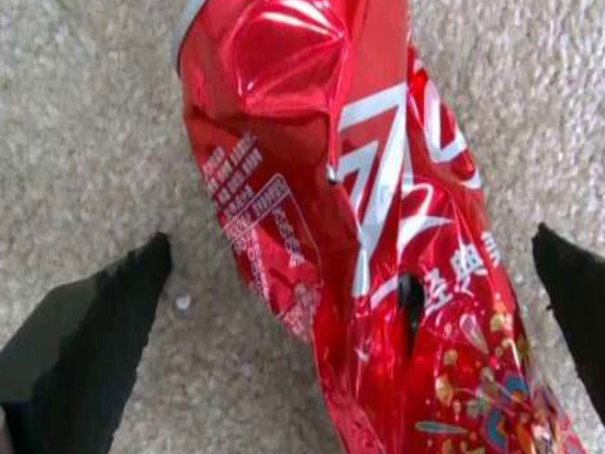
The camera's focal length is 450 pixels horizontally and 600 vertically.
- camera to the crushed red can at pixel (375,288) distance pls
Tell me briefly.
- Roughly 8.4 cm from the viewpoint.
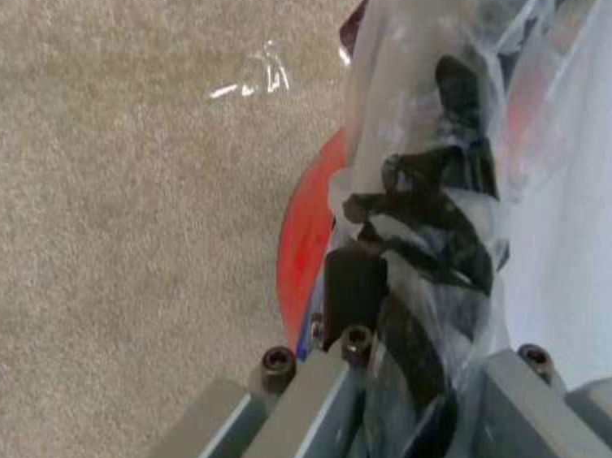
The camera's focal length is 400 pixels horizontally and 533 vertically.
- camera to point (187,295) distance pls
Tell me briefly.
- Roughly 37.9 cm from the viewpoint.
